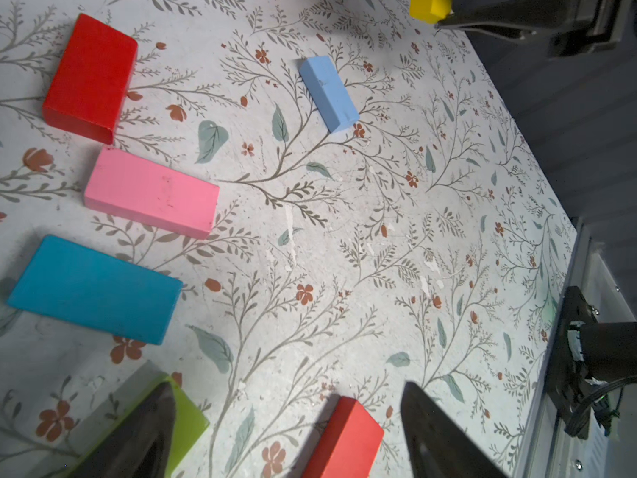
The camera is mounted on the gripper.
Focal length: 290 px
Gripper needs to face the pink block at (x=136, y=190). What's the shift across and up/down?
3.0 inches left, then 1.7 inches up.
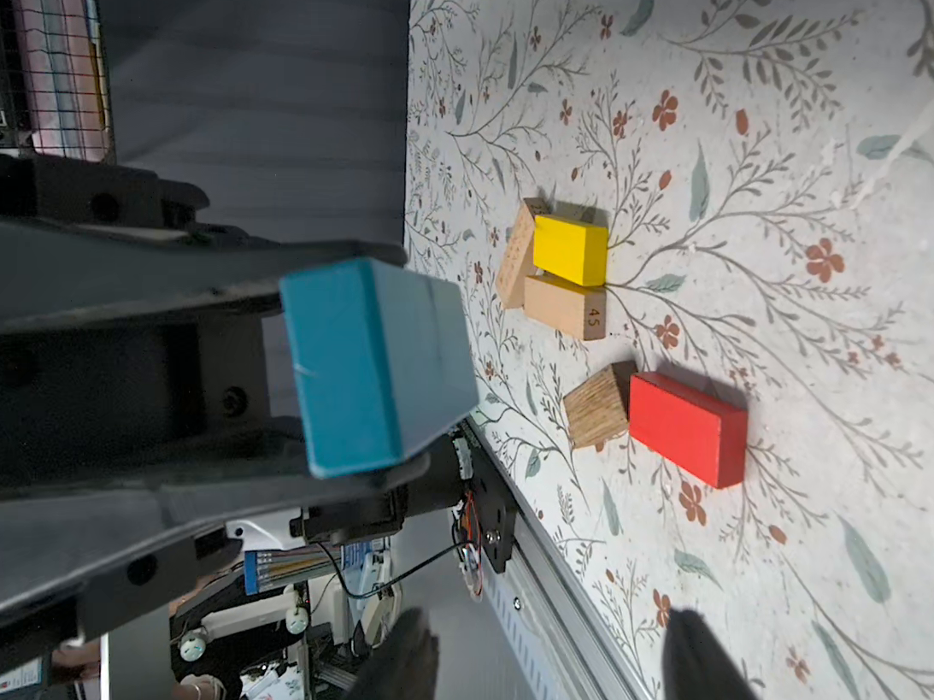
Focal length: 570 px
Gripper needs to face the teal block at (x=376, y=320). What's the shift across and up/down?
1.1 inches left, then 1.9 inches up.
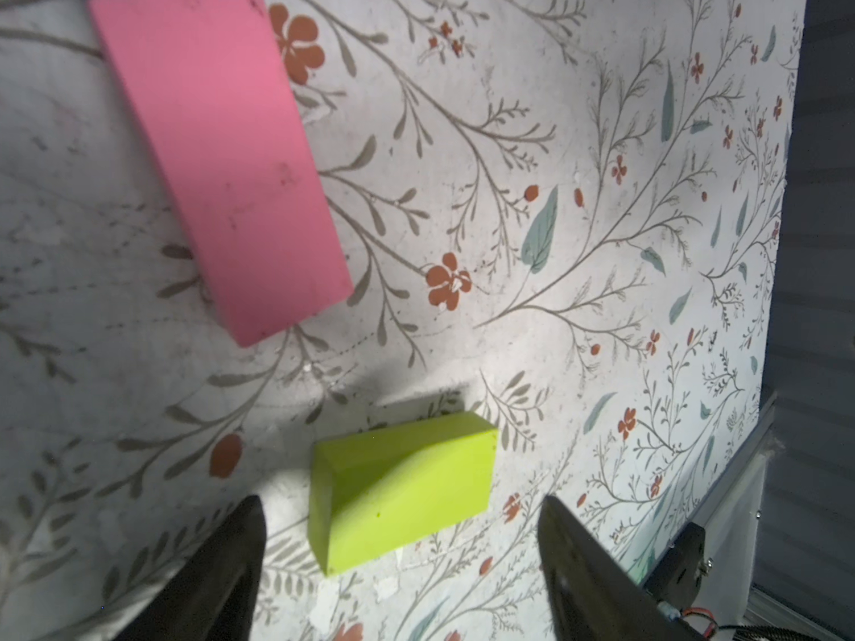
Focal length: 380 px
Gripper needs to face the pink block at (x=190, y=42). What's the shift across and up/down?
1.4 inches left, then 3.8 inches up.
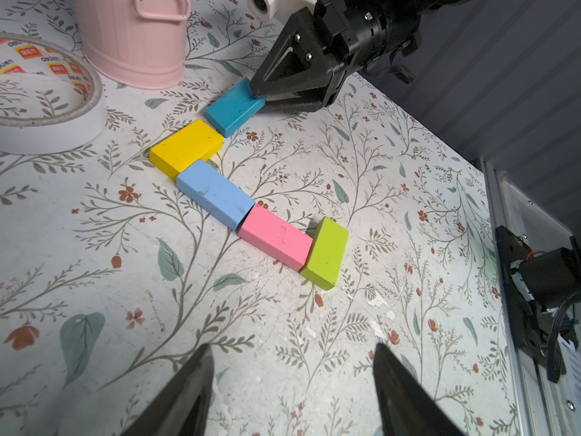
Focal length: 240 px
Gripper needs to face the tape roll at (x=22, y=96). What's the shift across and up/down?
8.3 inches left, then 3.2 inches up.
